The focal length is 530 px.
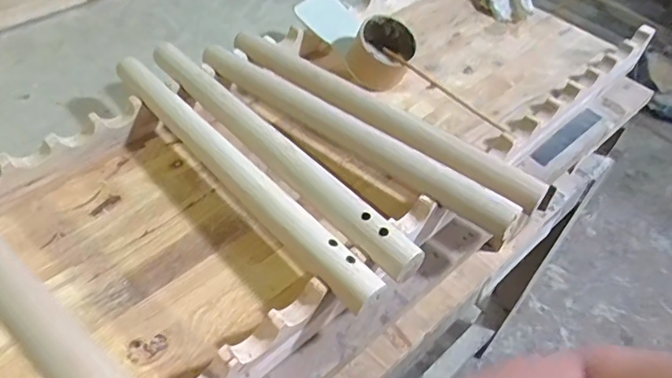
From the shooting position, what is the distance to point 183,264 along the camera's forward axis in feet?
1.745

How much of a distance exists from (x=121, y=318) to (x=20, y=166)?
8.15 inches

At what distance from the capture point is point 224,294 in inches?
20.15

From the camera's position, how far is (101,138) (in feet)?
1.960

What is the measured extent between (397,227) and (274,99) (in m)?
0.237

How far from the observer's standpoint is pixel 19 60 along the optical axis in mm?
765

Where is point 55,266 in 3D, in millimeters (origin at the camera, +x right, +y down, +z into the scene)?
(-279, 77, 525)

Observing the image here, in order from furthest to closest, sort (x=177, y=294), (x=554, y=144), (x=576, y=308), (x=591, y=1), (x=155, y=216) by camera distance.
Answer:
1. (x=591, y=1)
2. (x=576, y=308)
3. (x=554, y=144)
4. (x=155, y=216)
5. (x=177, y=294)

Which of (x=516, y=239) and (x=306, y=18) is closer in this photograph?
(x=306, y=18)

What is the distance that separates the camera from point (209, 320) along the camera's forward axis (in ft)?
1.622

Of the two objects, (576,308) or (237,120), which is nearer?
(237,120)

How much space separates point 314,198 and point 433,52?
0.370 metres

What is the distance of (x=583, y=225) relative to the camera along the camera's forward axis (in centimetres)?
182.1

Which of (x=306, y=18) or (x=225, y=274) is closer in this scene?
(x=225, y=274)

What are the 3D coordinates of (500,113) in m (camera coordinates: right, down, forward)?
(0.225, -0.103, 0.721)

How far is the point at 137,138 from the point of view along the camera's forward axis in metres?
0.646

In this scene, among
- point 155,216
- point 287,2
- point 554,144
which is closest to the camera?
point 155,216

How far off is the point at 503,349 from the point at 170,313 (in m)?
1.214

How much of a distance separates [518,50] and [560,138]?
17.2 cm

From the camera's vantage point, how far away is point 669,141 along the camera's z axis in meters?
2.113

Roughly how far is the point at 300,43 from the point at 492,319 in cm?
93.6

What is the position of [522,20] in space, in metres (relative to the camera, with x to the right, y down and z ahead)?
(0.295, -0.266, 0.835)

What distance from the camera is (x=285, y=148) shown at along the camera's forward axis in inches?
21.74
